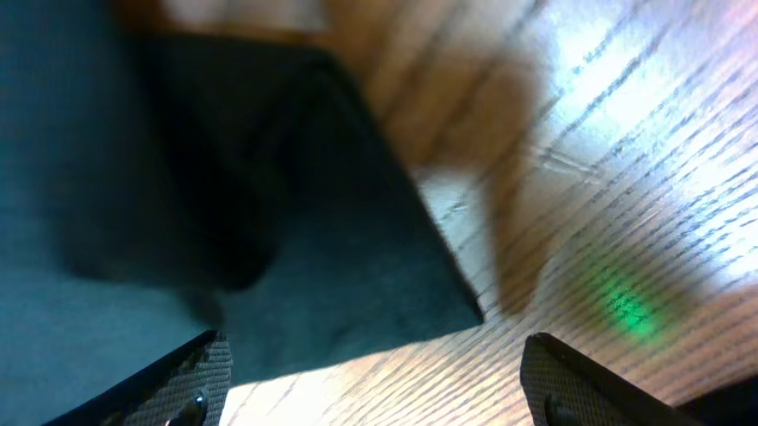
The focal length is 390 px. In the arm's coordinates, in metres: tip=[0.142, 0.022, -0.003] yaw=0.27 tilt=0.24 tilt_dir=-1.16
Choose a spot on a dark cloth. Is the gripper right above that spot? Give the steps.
Dark cloth: pixel (120, 283)
Going straight down, the gripper lands at: (373, 319)
Error right in the picture ~ -0.062 m
Error up in the picture ~ 0.015 m
Picture right, in the arm's axes = (cos(yaw), sin(yaw)) = (cos(0.27), sin(0.27)) = (0.964, 0.267)
Picture up, in the arm's axes = (-sin(yaw), cos(yaw)) = (-0.267, 0.964)
Move = error right * picture right + error up * picture up = -0.062 * (0.964, 0.267) + 0.015 * (-0.267, 0.964) = (-0.064, -0.002) m
Target = tip + move = (0.142, 0.022) + (-0.064, -0.002) = (0.078, 0.020) m
Distance to move = sqrt((-0.064)**2 + (-0.002)**2) = 0.064 m
Lined up (within 0.02 m)? 0.064 >= 0.02, so no
